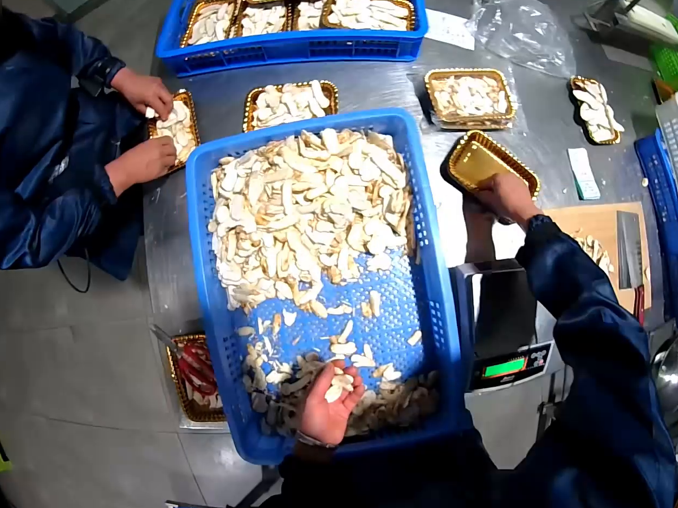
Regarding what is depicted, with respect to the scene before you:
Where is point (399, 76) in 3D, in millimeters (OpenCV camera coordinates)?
(128, -379, 635)

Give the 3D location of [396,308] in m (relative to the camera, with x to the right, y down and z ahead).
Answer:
(0.106, 0.101, 0.606)

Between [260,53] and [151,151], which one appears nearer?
[151,151]

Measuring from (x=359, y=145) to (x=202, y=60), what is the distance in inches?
16.82

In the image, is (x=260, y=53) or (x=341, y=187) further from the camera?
(x=260, y=53)

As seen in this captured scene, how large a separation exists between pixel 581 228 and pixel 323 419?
64.1cm

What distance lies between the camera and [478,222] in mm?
614

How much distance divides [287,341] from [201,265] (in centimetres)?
21.2

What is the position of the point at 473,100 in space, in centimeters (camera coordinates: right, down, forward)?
(27.7, -31.8, 60.0)

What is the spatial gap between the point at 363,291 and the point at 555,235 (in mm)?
350

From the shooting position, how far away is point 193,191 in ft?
1.748

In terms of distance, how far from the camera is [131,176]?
1.616 feet

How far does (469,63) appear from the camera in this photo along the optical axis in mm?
654

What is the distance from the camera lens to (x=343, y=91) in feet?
2.145

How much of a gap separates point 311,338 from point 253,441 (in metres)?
0.233

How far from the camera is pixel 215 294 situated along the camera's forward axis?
1.841ft

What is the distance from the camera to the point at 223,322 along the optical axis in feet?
1.867

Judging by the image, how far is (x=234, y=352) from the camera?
1.873 ft

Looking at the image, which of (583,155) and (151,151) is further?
(583,155)

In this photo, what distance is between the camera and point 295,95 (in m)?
0.617

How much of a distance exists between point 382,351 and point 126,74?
77.4 cm
